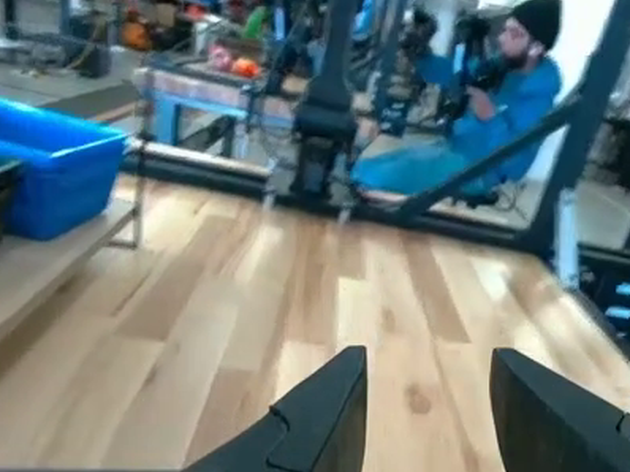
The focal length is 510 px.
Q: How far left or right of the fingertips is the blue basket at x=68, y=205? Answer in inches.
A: 10.3 in left
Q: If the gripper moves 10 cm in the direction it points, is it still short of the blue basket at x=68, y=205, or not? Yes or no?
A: Yes
